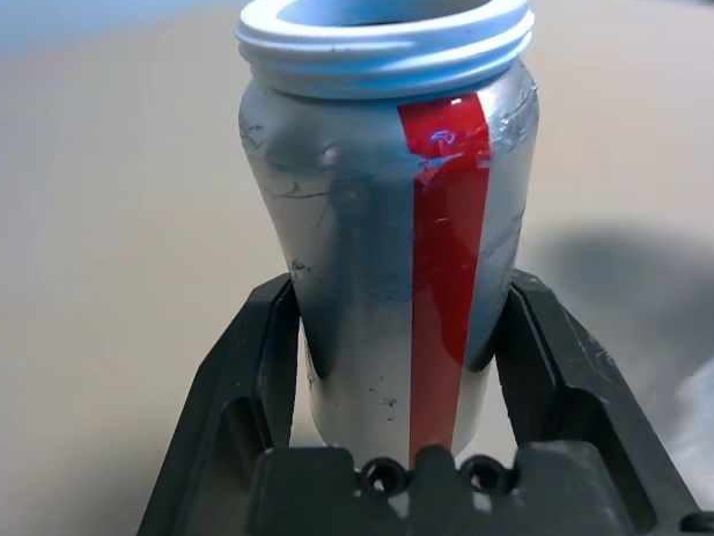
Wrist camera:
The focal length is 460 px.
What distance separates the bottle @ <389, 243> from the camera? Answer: Close to 7.4cm.
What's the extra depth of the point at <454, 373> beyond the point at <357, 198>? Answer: by 3.1cm
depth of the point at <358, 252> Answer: Depth: 7.6cm.
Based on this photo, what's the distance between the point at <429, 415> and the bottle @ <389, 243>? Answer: The distance is about 5.0cm.
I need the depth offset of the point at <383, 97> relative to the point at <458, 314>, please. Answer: Just about -2.5cm.
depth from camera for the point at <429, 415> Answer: It's about 10.5cm away.
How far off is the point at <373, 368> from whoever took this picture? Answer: Roughly 9.5cm.
